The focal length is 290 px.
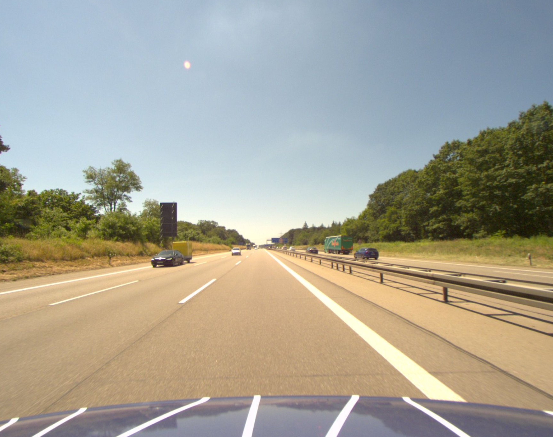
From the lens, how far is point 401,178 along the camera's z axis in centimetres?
7693

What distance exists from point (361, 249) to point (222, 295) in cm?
6806

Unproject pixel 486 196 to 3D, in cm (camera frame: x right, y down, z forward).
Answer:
(3246, -313, 4837)

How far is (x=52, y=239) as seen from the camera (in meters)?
27.6

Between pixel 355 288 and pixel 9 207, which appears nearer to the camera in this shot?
pixel 355 288

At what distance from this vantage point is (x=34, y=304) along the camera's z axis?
8.40 metres

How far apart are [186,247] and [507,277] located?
84.5 feet

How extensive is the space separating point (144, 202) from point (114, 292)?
176 feet

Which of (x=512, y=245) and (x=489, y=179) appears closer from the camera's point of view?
(x=512, y=245)

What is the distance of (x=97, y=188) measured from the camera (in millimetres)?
49150

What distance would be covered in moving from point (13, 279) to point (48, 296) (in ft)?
25.7

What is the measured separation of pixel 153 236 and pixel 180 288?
44.0 meters

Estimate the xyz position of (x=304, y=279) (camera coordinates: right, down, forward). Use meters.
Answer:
(1.24, 2.95, 13.63)

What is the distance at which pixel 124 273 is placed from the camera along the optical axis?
63.0ft

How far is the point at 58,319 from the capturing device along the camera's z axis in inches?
255

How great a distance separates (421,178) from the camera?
2590 inches

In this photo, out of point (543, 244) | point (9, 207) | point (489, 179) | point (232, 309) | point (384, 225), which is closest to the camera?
point (232, 309)

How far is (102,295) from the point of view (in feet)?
32.1

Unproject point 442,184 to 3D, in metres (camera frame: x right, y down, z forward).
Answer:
(33.40, -6.45, 62.59)

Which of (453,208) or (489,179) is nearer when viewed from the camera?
(489,179)

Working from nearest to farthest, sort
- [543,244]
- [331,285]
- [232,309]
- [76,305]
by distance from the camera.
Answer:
[232,309]
[76,305]
[331,285]
[543,244]

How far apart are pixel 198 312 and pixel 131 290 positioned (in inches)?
219

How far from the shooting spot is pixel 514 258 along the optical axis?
29779mm
